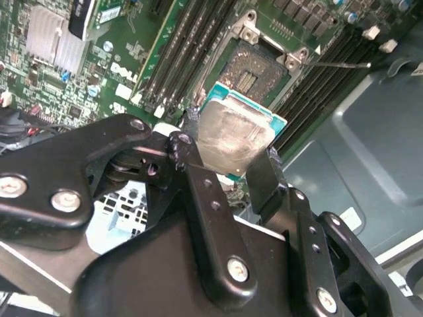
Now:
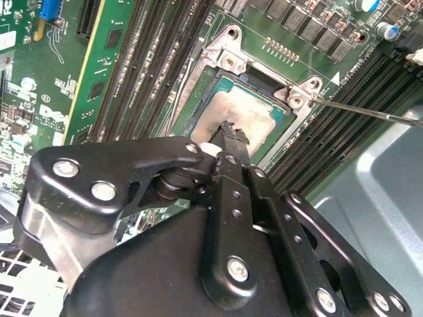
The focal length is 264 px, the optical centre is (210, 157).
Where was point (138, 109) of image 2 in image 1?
[182, 68]
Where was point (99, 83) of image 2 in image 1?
[162, 45]
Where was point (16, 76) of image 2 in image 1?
[100, 41]
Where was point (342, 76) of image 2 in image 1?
[322, 48]
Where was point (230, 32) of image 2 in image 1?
[249, 15]
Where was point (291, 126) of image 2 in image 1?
[287, 84]
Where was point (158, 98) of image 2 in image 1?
[197, 60]
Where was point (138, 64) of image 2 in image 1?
[187, 35]
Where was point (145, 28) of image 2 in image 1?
[194, 11]
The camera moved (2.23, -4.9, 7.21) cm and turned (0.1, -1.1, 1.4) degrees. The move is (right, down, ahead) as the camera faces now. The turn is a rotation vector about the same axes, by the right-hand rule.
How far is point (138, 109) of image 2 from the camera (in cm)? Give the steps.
Same point in image 1: (182, 68)
Lens distortion: small
Corrected for the turn = (182, 68) rotated by (-0.1, 1.1, -1.4) degrees = (185, 69)
Disparity in x = 185 − 138 = 47 px
Pixels from centre = 185 − 210 = -25 px
Depth = (focal length × move right − pixels from centre × move ahead) ÷ disparity = (264 × 2.23 − (-25) × 7.21) ÷ 47 = (588.72 − (-180.25)) ÷ 47 = 768.97 ÷ 47 = 16.4 cm
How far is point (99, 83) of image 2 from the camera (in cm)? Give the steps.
Same point in image 1: (162, 45)
Lens distortion: small
Corrected for the turn = (162, 45) rotated by (-0.1, 1.1, -1.4) degrees = (165, 47)
Disparity in x = 165 − 99 = 66 px
Pixels from centre = 165 − 210 = -45 px
Depth = (focal length × move right − pixels from centre × move ahead) ÷ disparity = (264 × 2.23 − (-45) × 7.21) ÷ 66 = (588.72 − (-324.45)) ÷ 66 = 913.17 ÷ 66 = 13.8 cm
